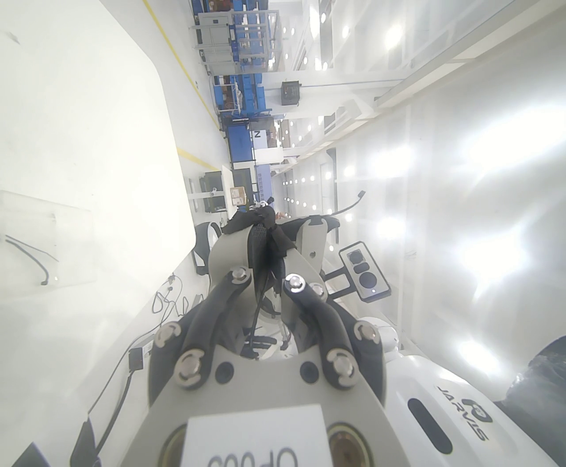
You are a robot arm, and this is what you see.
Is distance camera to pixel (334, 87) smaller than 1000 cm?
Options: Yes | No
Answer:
Yes
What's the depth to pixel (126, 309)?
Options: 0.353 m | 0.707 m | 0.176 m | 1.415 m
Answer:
0.353 m
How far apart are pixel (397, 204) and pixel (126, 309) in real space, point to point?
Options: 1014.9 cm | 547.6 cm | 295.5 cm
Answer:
547.6 cm
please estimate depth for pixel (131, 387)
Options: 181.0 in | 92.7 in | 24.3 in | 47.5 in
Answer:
47.5 in
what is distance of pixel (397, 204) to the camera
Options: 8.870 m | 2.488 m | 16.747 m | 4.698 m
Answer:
4.698 m
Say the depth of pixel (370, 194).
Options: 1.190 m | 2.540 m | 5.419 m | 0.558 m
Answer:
5.419 m
